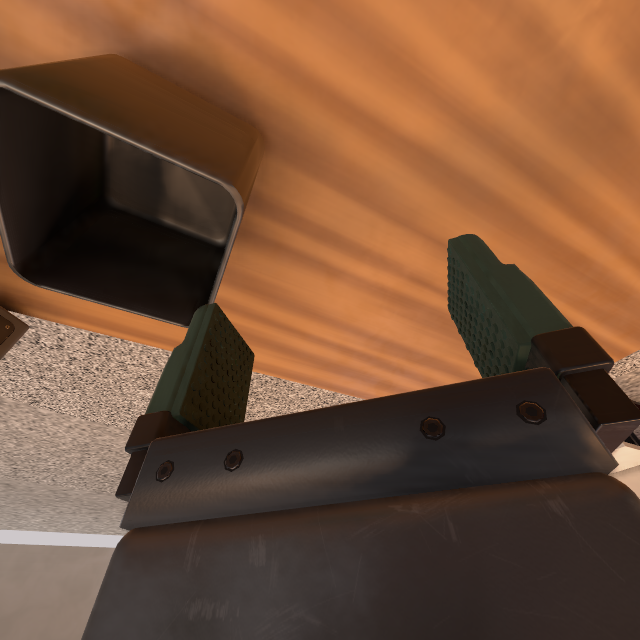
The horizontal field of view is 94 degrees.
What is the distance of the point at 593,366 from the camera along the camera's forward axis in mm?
63

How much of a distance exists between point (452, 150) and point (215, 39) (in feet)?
0.644

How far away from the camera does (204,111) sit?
20.4 centimetres

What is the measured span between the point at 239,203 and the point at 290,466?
0.459 ft

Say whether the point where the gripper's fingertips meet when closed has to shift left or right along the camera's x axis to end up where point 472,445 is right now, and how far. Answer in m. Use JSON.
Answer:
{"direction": "right", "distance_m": 0.021}

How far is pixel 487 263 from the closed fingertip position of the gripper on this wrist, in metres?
0.060

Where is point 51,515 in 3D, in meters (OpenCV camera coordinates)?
(-3.289, 2.395, 3.649)

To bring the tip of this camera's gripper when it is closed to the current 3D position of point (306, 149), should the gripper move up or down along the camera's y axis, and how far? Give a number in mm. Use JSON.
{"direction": "up", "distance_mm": 137}

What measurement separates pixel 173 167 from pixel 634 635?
1.040 ft

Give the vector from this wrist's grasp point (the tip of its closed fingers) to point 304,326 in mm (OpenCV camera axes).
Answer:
(-28, 15, 269)

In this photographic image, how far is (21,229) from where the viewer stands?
17.8cm

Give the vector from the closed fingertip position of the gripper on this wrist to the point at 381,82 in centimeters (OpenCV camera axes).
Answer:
(3.9, -17.0, 8.9)

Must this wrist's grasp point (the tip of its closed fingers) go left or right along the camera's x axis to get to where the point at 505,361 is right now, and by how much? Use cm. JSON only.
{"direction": "right", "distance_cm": 4.4}

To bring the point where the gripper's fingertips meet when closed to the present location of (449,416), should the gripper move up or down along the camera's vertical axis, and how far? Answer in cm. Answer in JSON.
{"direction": "down", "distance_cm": 2.5}

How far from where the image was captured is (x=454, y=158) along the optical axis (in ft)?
0.849

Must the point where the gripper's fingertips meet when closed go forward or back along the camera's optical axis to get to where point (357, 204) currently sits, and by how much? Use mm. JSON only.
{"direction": "forward", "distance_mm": 154}

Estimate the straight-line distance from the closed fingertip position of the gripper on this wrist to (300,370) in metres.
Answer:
0.351

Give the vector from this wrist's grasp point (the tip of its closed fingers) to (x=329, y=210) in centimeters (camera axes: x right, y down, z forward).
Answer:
(0.2, -10.0, 15.7)

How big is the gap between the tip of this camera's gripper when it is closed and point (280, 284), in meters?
0.227

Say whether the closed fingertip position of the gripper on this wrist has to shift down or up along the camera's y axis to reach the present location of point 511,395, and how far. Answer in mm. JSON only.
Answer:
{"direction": "down", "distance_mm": 21}
